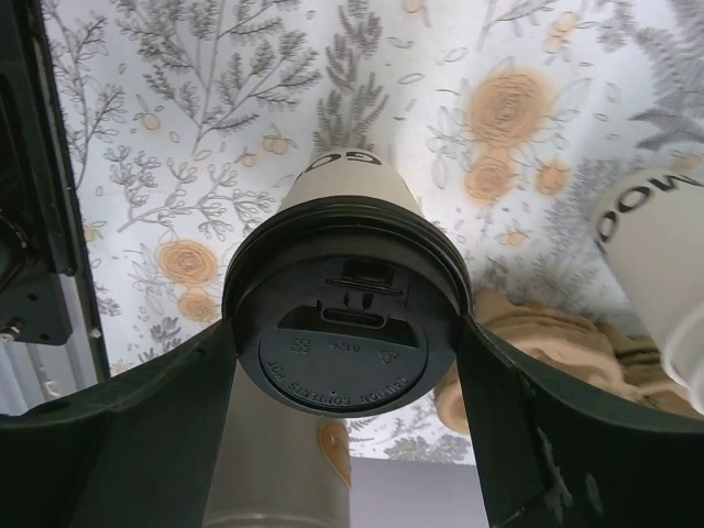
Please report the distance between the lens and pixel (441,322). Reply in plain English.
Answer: Pixel (441,322) lies at roughly 137 mm from the camera.
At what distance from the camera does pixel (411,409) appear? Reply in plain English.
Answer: The photo places pixel (411,409) at a depth of 410 mm.
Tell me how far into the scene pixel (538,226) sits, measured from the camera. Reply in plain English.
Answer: Pixel (538,226) lies at roughly 286 mm from the camera.
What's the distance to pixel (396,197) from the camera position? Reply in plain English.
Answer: The camera is separated from pixel (396,197) by 163 mm.
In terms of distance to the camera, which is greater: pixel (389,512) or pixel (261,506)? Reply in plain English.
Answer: Measured from the camera, the farther of pixel (389,512) and pixel (261,506) is pixel (389,512).
